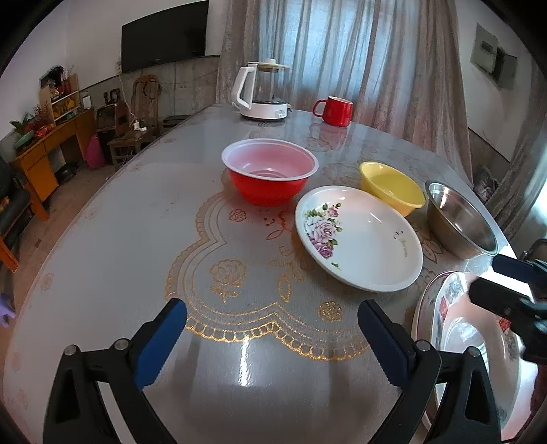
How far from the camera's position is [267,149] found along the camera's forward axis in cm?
28.0

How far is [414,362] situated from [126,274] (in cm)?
22.9

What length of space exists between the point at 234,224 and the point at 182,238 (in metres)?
0.060

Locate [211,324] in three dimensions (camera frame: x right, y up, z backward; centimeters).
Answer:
(-4.8, -6.8, -15.2)

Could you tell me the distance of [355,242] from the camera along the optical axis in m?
0.224

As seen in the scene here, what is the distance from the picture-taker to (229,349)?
0.141 meters

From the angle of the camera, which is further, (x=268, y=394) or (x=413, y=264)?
(x=413, y=264)

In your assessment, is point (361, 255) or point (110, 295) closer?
point (110, 295)

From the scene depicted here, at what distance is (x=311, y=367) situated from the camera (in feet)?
0.446

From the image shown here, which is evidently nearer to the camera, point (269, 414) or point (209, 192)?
point (269, 414)

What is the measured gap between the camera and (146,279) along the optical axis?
17.0cm

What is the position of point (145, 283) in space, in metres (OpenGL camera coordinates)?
(-0.118, -0.042, -0.167)

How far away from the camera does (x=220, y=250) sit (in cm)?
20.3

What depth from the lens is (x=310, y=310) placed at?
17.0cm

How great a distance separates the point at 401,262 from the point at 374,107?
1772 mm

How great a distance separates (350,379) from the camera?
129 millimetres

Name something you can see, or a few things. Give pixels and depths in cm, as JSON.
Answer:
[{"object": "bench", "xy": [102, 239], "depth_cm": 19.3}]

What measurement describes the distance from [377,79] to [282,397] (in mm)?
1953
